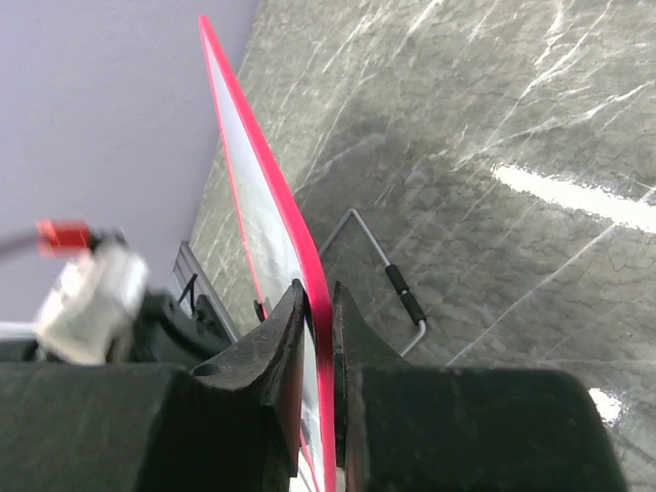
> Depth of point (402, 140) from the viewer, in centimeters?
~36.1 centimeters
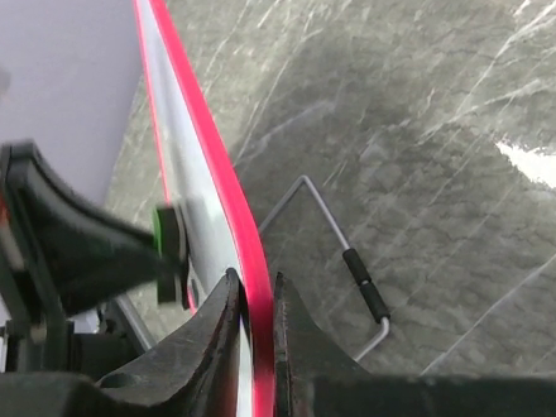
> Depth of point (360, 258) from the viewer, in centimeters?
~33.8 centimeters
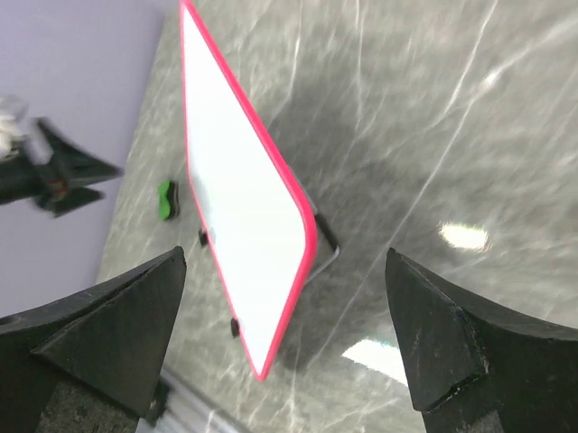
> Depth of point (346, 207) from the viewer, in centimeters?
~40.9 centimeters
